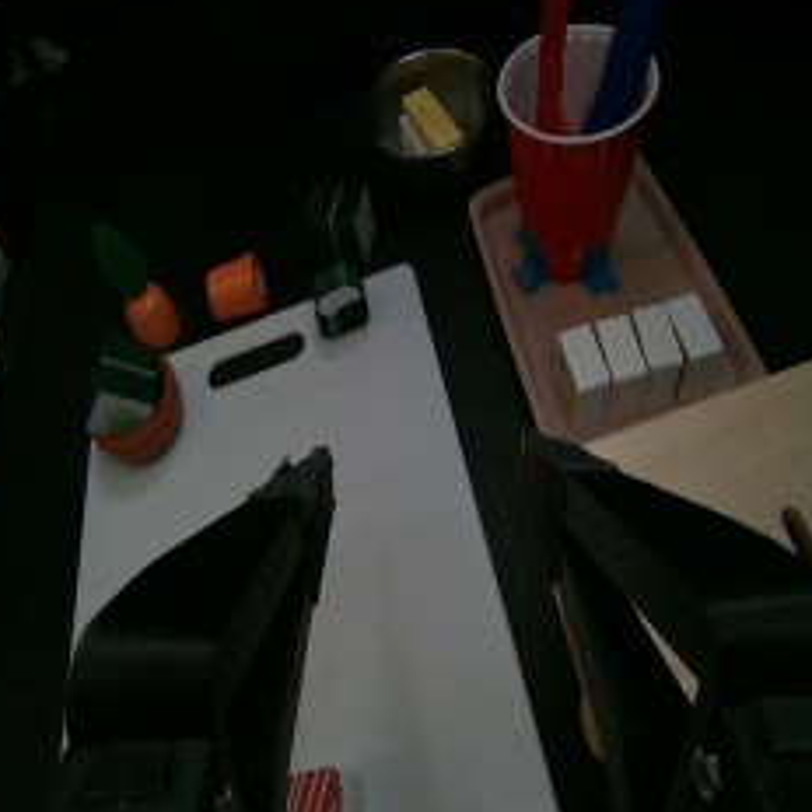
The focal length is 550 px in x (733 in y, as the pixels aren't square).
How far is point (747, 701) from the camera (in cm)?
7.1
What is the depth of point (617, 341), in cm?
34.9
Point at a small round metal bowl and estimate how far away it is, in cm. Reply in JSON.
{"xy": [467, 89], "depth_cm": 50.8}
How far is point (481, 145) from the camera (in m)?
0.47
